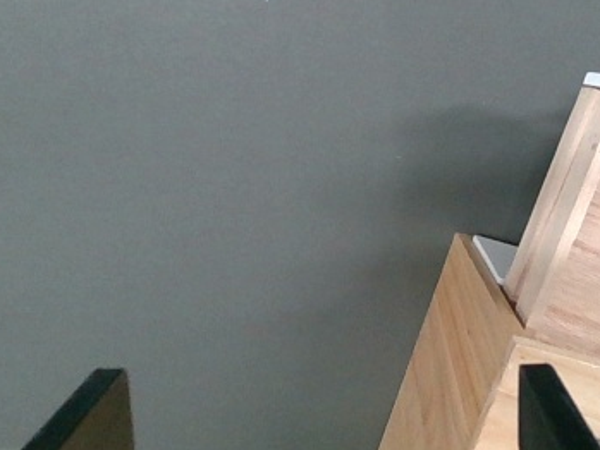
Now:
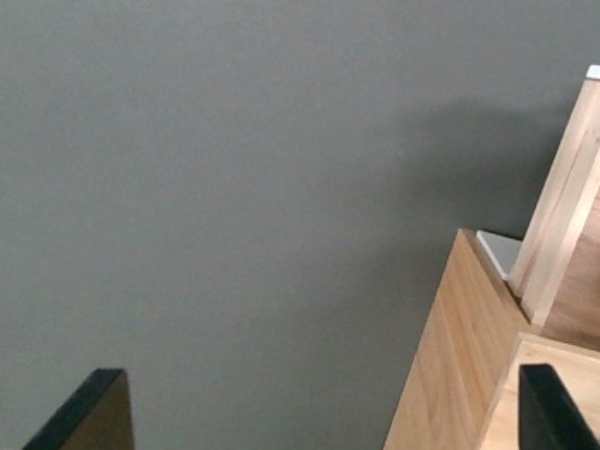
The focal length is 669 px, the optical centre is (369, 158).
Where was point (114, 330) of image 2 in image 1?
[111, 330]
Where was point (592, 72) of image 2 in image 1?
[589, 80]
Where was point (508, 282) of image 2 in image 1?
[503, 286]
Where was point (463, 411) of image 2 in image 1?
[457, 414]
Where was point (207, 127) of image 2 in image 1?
[207, 129]
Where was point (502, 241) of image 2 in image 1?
[498, 246]
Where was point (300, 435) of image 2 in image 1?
[295, 436]
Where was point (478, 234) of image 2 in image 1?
[475, 239]
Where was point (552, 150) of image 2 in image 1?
[548, 156]
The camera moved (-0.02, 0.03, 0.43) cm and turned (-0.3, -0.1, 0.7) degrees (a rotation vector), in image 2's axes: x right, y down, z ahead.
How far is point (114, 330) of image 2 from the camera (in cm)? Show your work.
In image 1: (111, 330)
Lens distortion: small
With the camera's turn undone = (111, 330) rotated by (0.3, 0.1, -0.7) degrees = (115, 329)
Shift in x = 115 − 114 = 1 px, too small to triangulate
Estimated depth ≈ 59.1 cm
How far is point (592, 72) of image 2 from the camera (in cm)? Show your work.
In image 1: (589, 80)
Lens distortion: small
With the camera's turn undone = (589, 80) rotated by (0.3, 0.1, -0.7) degrees = (589, 74)
Shift in x = 589 − 592 = -3 px, too small to triangulate
Estimated depth ≈ 43.4 cm
